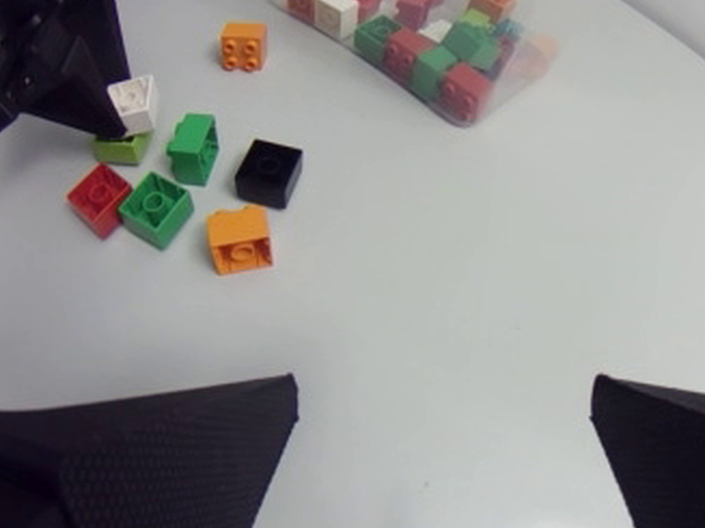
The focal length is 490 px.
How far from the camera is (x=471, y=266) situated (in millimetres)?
283

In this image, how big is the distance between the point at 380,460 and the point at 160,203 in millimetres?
185

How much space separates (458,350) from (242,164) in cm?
16.1

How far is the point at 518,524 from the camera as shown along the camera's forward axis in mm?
211

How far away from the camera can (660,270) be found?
0.29 metres

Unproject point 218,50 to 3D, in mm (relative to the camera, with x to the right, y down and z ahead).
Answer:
(-114, -169, 362)

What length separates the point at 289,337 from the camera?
253 millimetres

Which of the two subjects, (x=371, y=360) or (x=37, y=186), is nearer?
(x=371, y=360)

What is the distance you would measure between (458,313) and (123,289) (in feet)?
0.62

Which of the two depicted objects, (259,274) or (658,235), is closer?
(259,274)

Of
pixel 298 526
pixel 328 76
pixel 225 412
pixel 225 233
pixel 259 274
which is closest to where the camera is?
pixel 225 412

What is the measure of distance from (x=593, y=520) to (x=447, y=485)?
0.08 m

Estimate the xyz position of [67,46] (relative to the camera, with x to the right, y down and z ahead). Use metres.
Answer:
(-0.146, -0.104, 0.196)

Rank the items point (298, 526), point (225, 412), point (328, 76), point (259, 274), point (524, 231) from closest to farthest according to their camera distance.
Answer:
point (225, 412), point (298, 526), point (259, 274), point (524, 231), point (328, 76)

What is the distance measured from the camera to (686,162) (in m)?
0.36

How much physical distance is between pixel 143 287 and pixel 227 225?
6.4 centimetres

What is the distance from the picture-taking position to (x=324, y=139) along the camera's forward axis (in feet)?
1.06

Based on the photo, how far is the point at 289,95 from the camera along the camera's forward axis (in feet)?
1.12

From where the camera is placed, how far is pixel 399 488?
219 mm

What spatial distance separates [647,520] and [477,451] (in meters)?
0.17

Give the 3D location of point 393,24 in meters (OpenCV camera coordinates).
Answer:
(0.023, -0.167, 0.313)

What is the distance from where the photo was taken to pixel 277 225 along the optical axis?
28.6cm

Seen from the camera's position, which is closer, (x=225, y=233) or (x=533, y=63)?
(x=225, y=233)
